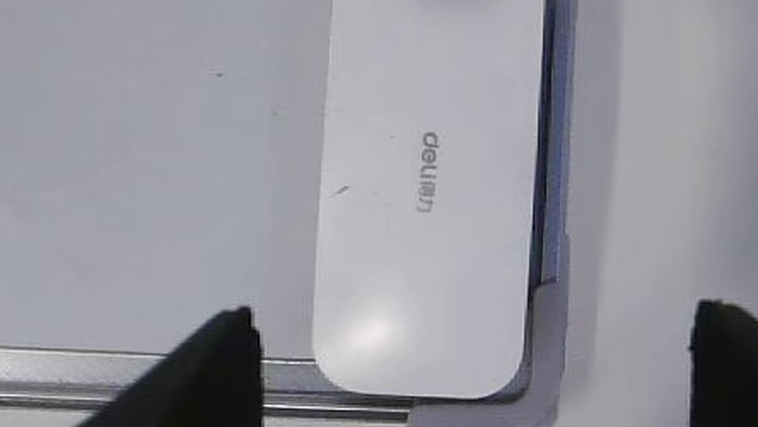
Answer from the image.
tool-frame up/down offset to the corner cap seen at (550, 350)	0.087 m down.
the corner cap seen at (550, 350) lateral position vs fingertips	0.027 m to the right.
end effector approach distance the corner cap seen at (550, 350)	0.121 m.
